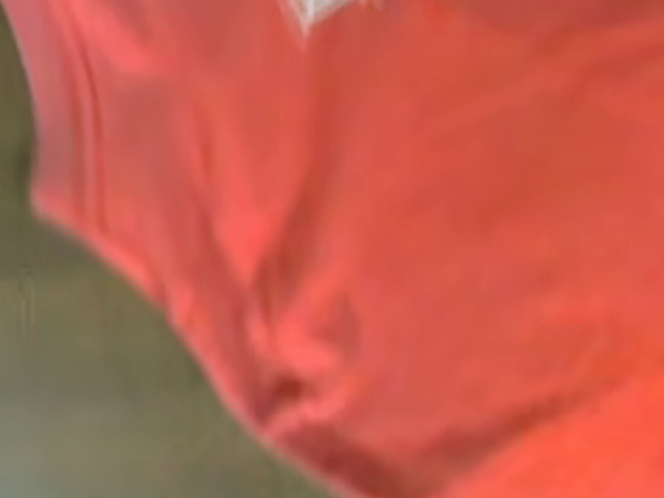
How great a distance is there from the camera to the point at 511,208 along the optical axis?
32.1cm

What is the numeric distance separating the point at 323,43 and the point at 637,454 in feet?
0.616

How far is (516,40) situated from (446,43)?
0.024 m

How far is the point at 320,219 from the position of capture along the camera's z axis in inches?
12.53

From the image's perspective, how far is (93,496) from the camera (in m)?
0.327

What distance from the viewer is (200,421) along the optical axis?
1.068ft

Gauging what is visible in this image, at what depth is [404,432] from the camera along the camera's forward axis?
0.329 metres

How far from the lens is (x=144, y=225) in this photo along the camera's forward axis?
0.316m

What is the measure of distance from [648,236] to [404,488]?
0.127m

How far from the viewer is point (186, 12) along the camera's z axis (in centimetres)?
30.7

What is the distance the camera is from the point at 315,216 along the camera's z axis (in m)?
0.318

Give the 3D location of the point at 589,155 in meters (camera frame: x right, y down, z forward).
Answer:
(0.091, -0.033, 0.320)

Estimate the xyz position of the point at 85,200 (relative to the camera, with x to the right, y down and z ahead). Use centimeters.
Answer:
(-8.4, -1.6, 31.4)

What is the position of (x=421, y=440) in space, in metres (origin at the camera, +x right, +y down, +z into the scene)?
(0.033, 0.070, 0.329)

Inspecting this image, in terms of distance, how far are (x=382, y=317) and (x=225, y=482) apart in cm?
8.3

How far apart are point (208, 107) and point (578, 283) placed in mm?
144

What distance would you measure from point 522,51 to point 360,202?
2.99 inches

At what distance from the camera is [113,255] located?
31.6cm
